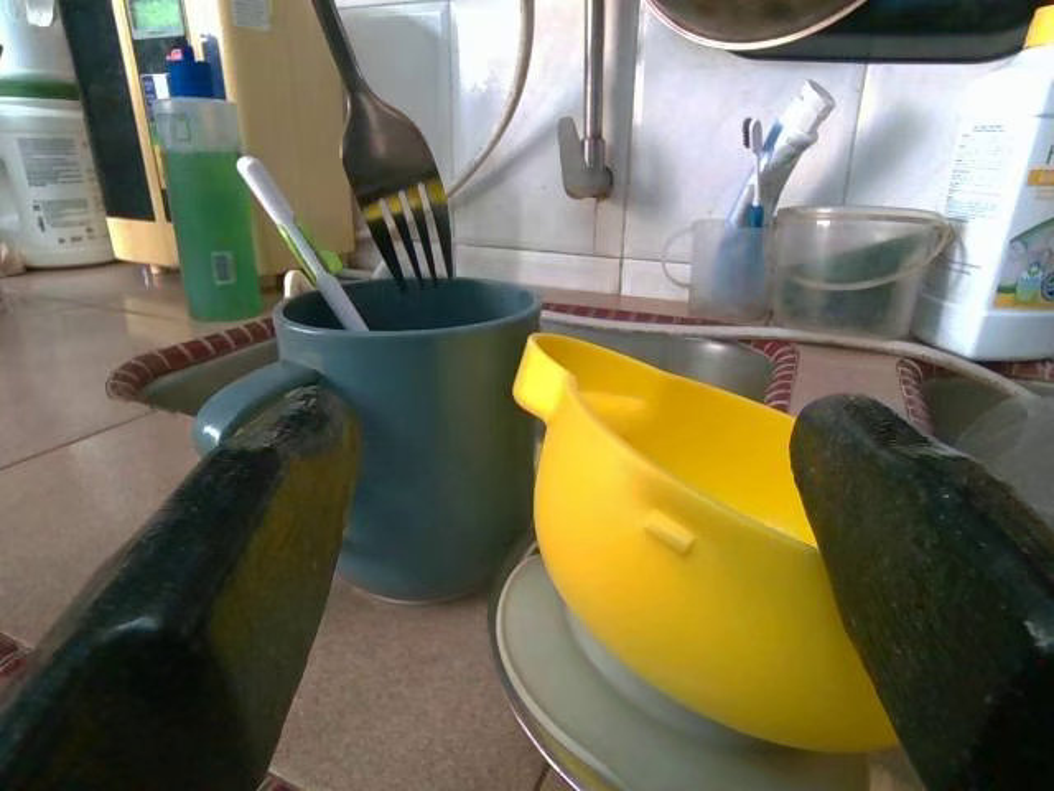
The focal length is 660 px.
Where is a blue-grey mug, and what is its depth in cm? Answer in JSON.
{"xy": [440, 506], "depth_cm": 19.6}
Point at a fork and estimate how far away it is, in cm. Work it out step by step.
Pixel: (386, 155)
Endpoints: (342, 151), (415, 127)
Size in the image = √((415 - 342)² + (151 - 127)²) = 77 px
Real size ≈ 2.6 cm
Depth = focal length · real size / size in the image = 660 · 2.6 / 77 = 22.3 cm
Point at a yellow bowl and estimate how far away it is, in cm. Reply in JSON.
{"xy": [679, 544], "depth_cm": 11.0}
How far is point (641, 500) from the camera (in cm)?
11.5
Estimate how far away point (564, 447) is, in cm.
13.7
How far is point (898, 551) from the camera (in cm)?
7.4
